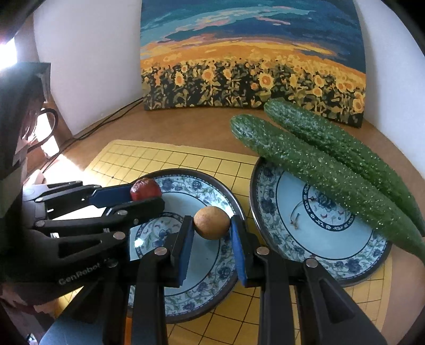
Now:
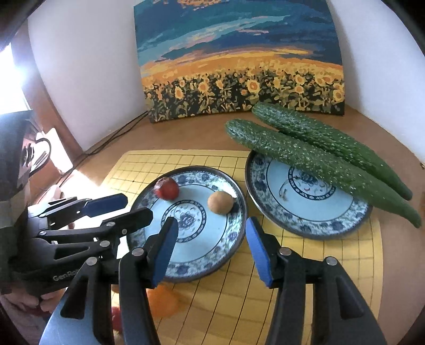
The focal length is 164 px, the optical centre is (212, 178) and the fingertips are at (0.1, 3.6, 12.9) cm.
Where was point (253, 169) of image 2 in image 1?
[260, 182]
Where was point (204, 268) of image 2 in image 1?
[184, 309]
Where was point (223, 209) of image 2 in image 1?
[215, 232]
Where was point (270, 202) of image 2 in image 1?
[278, 230]
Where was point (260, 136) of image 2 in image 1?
[275, 141]
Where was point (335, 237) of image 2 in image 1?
[351, 281]
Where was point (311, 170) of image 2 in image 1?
[336, 194]
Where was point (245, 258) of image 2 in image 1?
[236, 300]
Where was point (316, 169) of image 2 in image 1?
[342, 194]
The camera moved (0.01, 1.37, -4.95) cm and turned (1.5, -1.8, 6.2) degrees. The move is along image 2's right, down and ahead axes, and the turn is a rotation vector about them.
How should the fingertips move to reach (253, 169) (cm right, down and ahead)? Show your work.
Match in image 1: (260, 182)
Lens distortion: small
Corrected for the turn = (260, 182) rotated by (-1.5, 1.8, -6.2) degrees = (266, 181)
Parallax in x = 266 − 253 = 13 px
Pixels from centre = 266 − 212 = 54 px
Depth = (focal length × move right − pixels from centre × move ahead) / parallax = (164 × 0.01 − 54 × (-4.95)) / 13 = (1.64 − (-267.3)) / 13 = 268.94 / 13 = 20.7 cm
Right of the camera = (x − centre x) × depth / focal length = (253 − 212) × 20.7 / 164 = 5.2 cm
Down from the camera = (y − centre y) × depth / focal length = (169 − 178) × 20.7 / 164 = -1.1 cm
Offset = (right, down, depth) − fingertips = (5.2, -1.1, 20.7) − (0.1, 3.6, 12.9) = (5.1, -4.7, 7.8) cm
Would the fingertips close on that exact spot? no
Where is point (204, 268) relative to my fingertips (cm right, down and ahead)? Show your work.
Match in image 1: (184, 309)
Lens distortion: too large to triangulate
Depth ≈ 13.5 cm
Right of the camera ≈ -0.7 cm
Down from the camera ≈ 8.4 cm
Offset = (right, down, depth) − fingertips = (-0.7, 8.4, 13.5) − (0.1, 3.6, 12.9) = (-0.8, 4.8, 0.6) cm
Would the fingertips close on that exact spot? no
